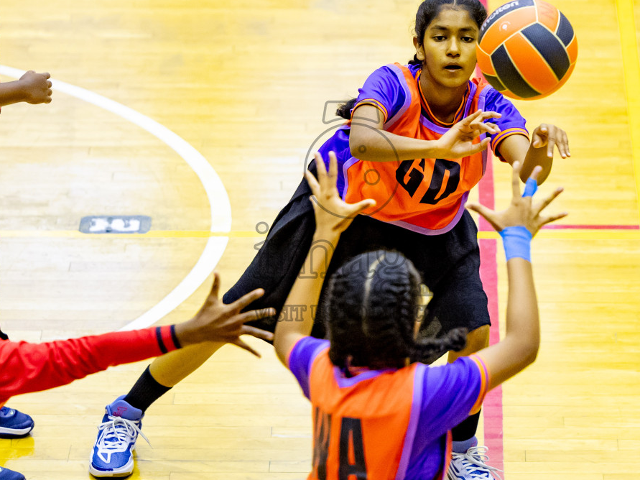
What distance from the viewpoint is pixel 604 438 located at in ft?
27.8

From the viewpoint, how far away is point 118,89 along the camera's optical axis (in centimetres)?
1239

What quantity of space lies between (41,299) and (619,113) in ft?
12.6

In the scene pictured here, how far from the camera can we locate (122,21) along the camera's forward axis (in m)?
13.4

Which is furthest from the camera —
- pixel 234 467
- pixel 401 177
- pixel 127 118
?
pixel 127 118

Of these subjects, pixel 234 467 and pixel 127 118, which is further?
pixel 127 118

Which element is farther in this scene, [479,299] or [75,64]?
[75,64]

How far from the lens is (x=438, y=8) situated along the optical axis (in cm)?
683

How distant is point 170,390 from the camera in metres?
8.99

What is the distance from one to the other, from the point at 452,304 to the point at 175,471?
1581 millimetres

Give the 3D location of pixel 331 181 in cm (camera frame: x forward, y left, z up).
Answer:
(563, -3, 16)

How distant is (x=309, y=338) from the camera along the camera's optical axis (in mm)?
5392

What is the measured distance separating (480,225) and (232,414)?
8.22 feet

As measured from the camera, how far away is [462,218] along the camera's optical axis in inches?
294

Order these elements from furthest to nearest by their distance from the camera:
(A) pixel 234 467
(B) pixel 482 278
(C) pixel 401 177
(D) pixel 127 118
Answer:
(D) pixel 127 118 > (B) pixel 482 278 > (A) pixel 234 467 > (C) pixel 401 177

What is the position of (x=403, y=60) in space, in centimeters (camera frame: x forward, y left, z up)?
(1276, -50, 109)

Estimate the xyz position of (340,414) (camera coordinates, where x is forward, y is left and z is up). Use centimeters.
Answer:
(504, -5, -42)

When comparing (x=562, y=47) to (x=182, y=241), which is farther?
(x=182, y=241)

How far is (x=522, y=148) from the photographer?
6996 millimetres

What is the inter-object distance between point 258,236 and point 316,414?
541cm

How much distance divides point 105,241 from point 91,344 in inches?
209

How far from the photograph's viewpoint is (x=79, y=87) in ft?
40.7

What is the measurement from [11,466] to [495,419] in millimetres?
1976
